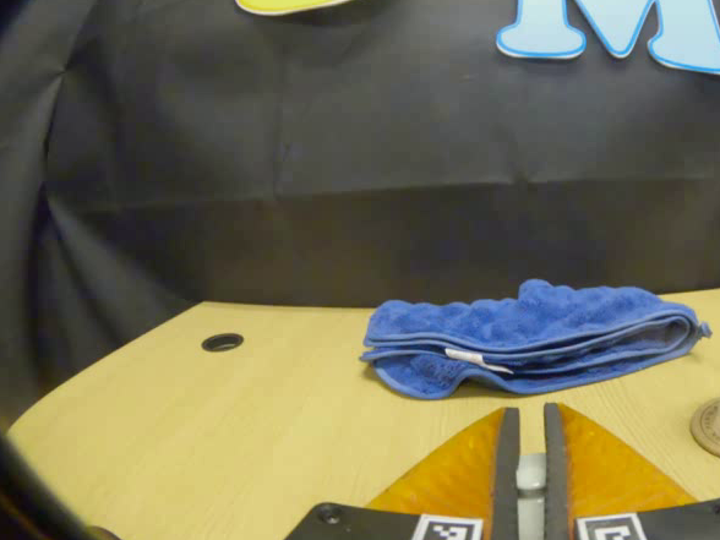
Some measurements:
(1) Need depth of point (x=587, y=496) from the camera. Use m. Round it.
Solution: I'd estimate 0.07 metres.
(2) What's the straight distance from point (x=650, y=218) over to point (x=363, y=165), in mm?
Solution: approx 403 millimetres
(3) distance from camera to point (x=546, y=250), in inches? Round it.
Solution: Roughly 18 inches.
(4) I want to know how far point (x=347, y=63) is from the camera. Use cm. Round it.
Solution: Its depth is about 48 centimetres.
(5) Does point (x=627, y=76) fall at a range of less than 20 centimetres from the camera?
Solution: no
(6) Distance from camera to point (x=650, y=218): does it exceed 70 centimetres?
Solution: no
